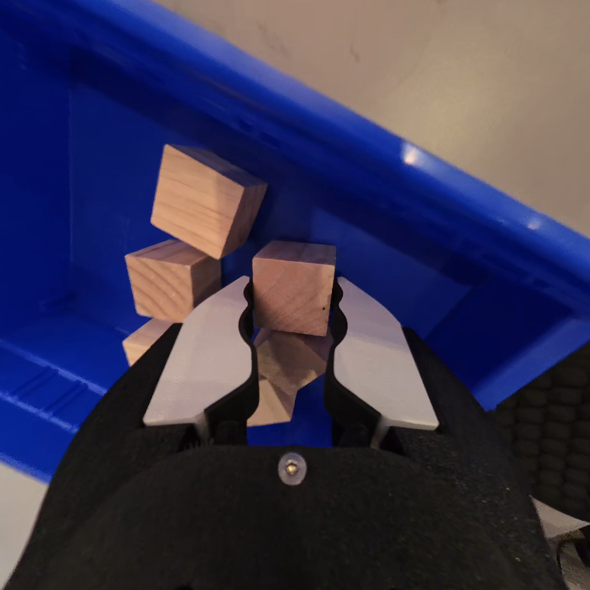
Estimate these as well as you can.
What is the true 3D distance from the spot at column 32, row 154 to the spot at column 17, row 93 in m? Approx. 0.03 m.
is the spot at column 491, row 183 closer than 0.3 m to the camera Yes.
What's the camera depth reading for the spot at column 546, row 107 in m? Approx. 0.11 m.
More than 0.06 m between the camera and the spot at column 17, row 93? Yes.
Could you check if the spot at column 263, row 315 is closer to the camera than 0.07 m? No.
